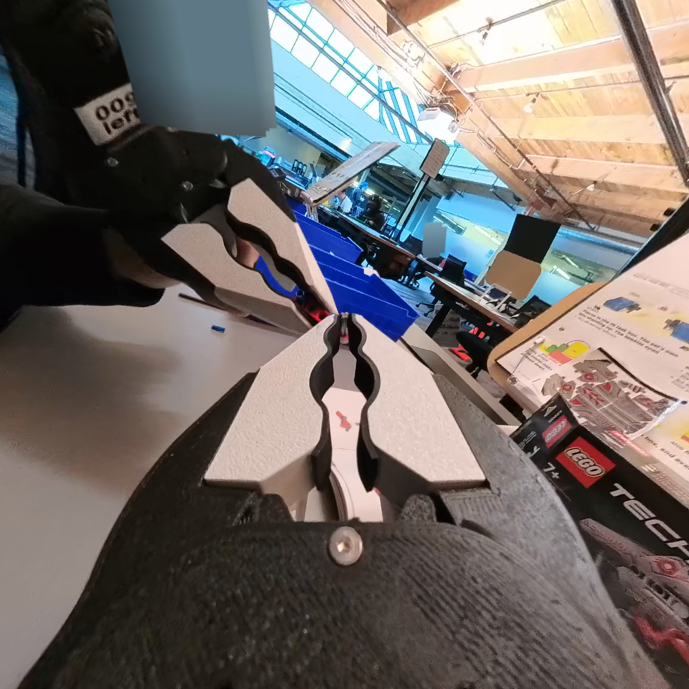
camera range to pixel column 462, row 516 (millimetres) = 58
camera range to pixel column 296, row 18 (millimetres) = 4726
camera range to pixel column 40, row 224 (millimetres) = 207
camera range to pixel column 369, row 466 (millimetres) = 73
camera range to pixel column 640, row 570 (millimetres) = 206
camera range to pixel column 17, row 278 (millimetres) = 216
